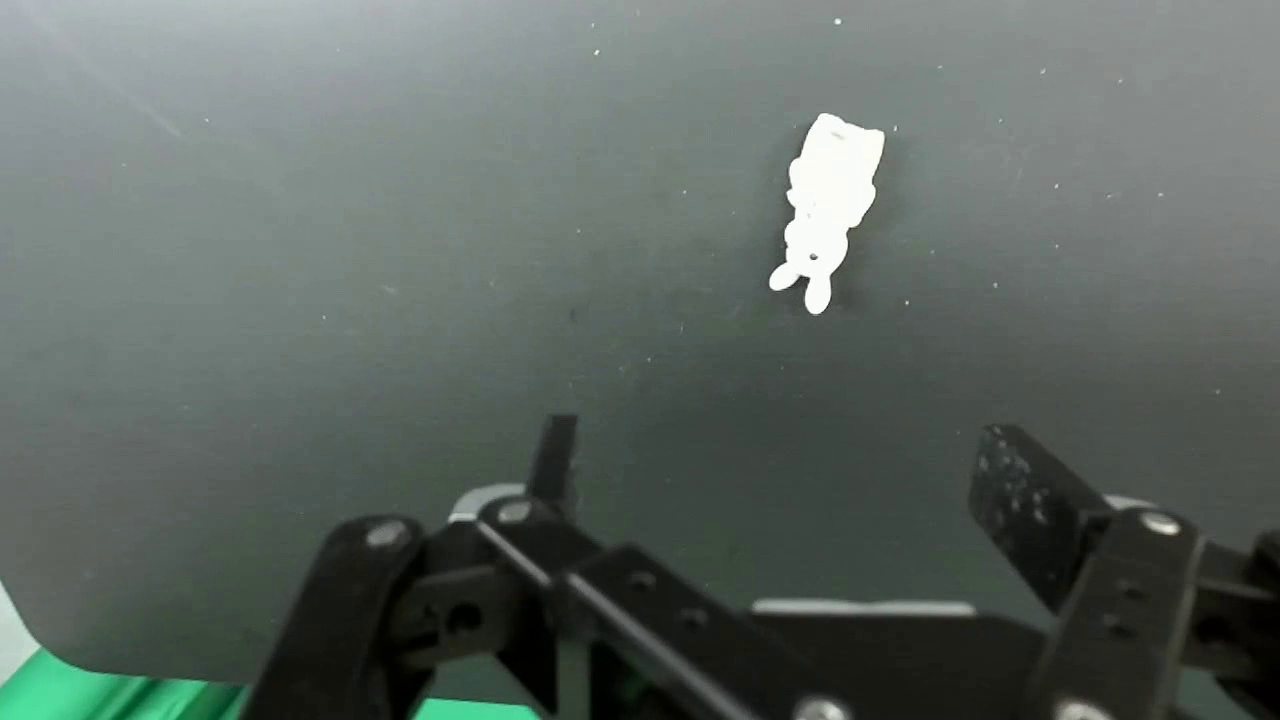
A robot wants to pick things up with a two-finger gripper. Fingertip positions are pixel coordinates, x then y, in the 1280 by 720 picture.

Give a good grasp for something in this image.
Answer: [[761, 238], [894, 188]]

